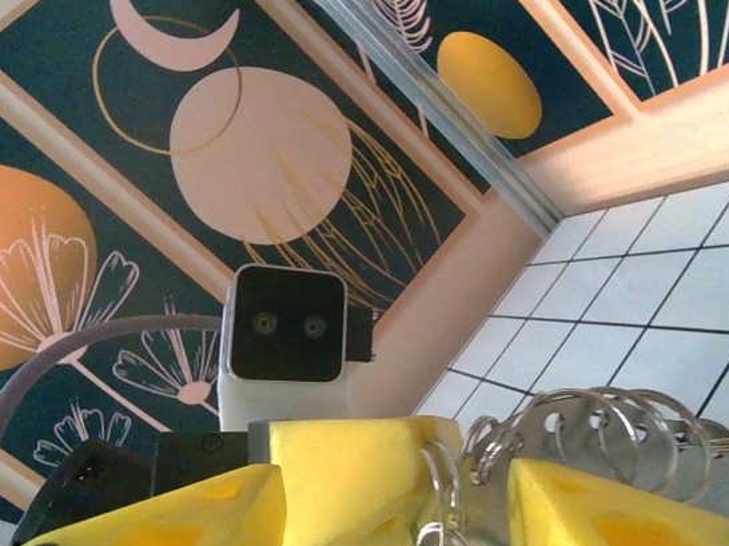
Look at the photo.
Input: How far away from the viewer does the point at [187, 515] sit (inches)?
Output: Along the camera's viewing axis, the point at [187, 515] is 2.8 inches out.
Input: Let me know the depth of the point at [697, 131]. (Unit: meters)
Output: The z-distance from the camera to the point at [697, 131] is 0.556 meters.
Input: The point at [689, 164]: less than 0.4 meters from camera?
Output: No.
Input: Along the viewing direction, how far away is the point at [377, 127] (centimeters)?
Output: Measured from the camera, the point at [377, 127] is 80.8 centimeters away.
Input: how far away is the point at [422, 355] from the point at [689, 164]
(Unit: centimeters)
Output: A string stretched from the point at [689, 164] to the point at [422, 355] would measure 43.3 centimeters.
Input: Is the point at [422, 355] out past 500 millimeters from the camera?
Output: Yes.
